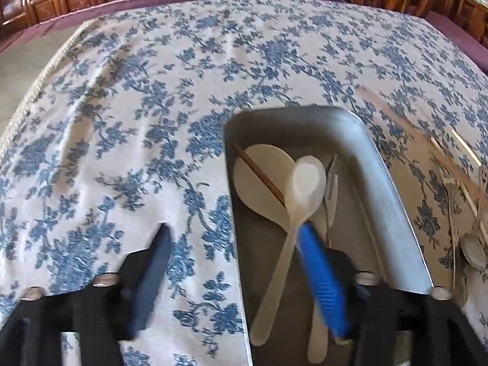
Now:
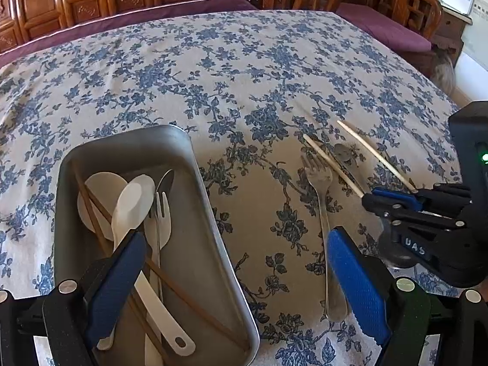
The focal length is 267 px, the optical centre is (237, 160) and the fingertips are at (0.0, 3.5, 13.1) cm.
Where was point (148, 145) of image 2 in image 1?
[311, 124]
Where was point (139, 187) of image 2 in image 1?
[315, 169]
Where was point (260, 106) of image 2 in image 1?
[390, 103]
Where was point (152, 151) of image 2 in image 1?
[312, 131]
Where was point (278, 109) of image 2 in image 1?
[405, 110]
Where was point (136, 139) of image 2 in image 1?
[301, 116]
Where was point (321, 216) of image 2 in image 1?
[450, 216]
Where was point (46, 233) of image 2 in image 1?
[176, 205]
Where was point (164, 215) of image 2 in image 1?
[331, 199]
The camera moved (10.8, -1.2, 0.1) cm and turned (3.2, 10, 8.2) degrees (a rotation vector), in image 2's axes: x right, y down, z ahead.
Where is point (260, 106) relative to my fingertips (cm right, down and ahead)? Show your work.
Match in image 1: (390, 103)
Lens distortion: too large to triangulate
Estimated depth ≈ 35.0 cm
Right of the camera ≈ 3.2 cm
Down from the camera ≈ -7.3 cm
From the fingertips = (right, down, depth) − fingertips = (3.2, -7.3, 35.0) − (0.0, 3.5, 13.1) = (3.2, -10.8, 21.9) cm
Would closing now pinch that exact spot? no
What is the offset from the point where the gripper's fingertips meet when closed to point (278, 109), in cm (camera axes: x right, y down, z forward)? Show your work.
Match in image 1: (405, 110)
Lens distortion: too large to triangulate
Estimated depth ≈ 34.6 cm
Right of the camera ≈ 5.5 cm
Down from the camera ≈ -6.8 cm
From the fingertips = (right, down, depth) − fingertips = (5.5, -6.8, 34.6) − (0.0, 3.5, 13.1) = (5.5, -10.3, 21.5) cm
Would closing now pinch that exact spot? no
